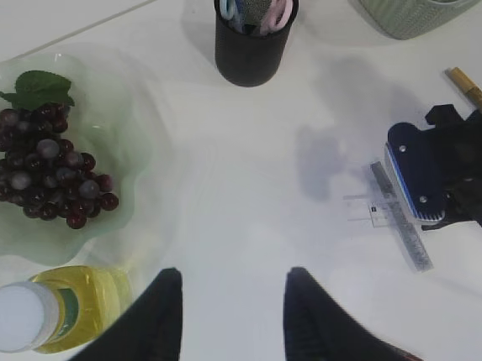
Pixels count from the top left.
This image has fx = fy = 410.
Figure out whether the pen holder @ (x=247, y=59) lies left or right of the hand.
Right.

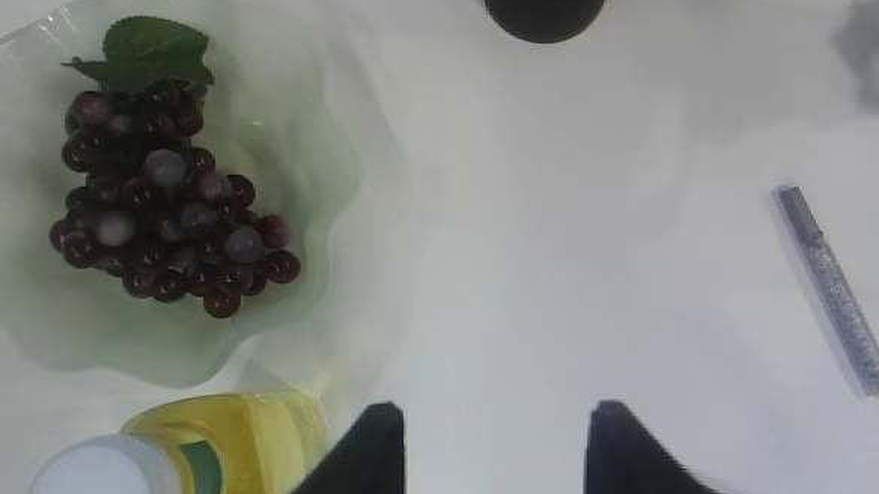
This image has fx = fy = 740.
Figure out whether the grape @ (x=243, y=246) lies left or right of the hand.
Left.

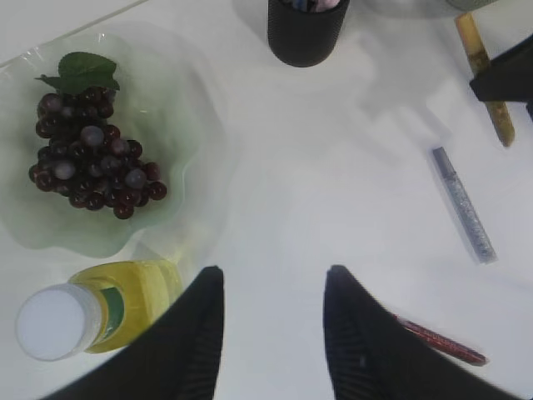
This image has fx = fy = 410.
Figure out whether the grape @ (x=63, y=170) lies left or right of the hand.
Left.

